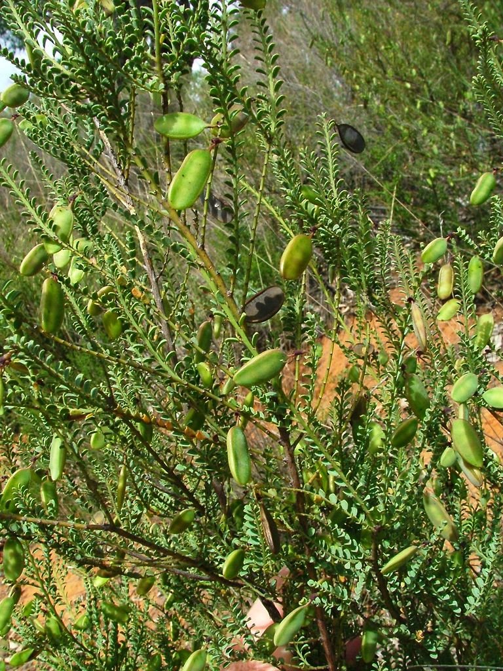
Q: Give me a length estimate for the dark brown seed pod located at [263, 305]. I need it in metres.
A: Approximately 0.019 m.
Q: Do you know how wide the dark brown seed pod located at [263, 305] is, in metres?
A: Approximately 0.012 m.
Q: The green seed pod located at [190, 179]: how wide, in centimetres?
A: Approximately 1.1 cm.
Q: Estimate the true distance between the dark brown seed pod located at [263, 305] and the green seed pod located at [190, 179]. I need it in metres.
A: Approximately 0.066 m.
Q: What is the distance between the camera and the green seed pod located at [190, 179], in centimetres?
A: Approximately 35.5 cm.
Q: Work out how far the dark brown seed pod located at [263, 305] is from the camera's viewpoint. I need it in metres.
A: Approximately 0.394 m.
